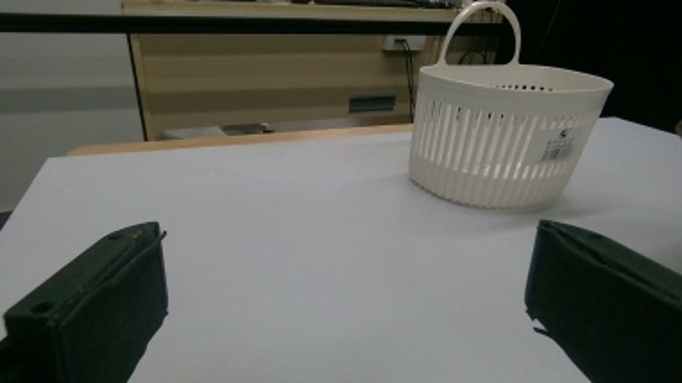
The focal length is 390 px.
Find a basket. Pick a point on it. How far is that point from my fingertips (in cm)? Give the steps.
Where the fingertips would meet: pixel (336, 238), depth: about 11.4 cm
Basket: pixel (507, 117), depth: about 28.9 cm
Forward = object depth - fingertip depth = 28.9 - 11.4 = 17.5 cm
Right of the fingertips: about 14.3 cm
Down from the fingertips: about -7.9 cm
Distance = sqrt(forward^2 + right^2 + down^2) = sqrt(17.5^2 + 14.3^2 + (-7.9)^2) = 23.9 cm
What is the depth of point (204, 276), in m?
0.24
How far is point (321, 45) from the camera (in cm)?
143.7
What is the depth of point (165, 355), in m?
0.19
